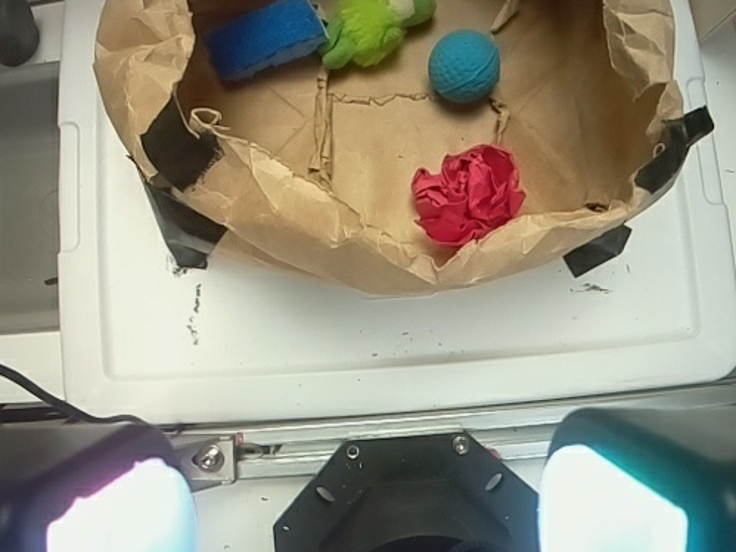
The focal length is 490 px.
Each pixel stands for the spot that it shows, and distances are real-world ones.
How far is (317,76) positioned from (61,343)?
229 mm

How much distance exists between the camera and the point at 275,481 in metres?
0.277

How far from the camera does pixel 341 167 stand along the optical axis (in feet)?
0.975

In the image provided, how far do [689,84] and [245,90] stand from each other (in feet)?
0.921

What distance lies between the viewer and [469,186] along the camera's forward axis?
255 mm

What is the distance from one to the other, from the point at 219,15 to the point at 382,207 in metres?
0.163

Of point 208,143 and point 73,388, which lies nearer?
point 208,143

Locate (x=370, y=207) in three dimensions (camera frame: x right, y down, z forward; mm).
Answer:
(2, -41, 296)

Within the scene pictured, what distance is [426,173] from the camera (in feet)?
0.927

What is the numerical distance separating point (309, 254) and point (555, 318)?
0.564 ft

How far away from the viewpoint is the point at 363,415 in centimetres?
28.5

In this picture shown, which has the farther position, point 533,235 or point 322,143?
point 322,143

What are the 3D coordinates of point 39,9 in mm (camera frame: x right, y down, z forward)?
(-236, -192, 322)

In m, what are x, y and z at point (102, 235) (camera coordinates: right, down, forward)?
(-0.163, -0.025, 0.290)

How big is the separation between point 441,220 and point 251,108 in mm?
141

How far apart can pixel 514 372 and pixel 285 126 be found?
0.201 metres

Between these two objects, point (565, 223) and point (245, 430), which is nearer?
point (565, 223)

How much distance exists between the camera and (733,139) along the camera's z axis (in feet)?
1.001

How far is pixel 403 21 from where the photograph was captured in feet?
0.950

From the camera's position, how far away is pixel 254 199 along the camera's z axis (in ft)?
0.582

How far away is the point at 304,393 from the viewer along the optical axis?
11.08 inches
